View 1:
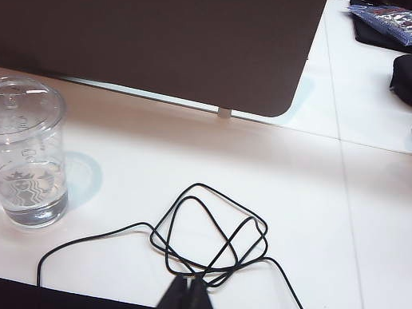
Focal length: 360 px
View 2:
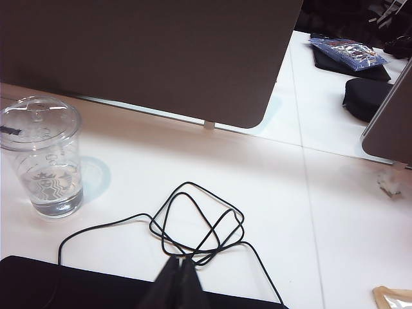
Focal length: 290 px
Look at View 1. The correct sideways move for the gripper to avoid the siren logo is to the right.
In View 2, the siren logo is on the left.
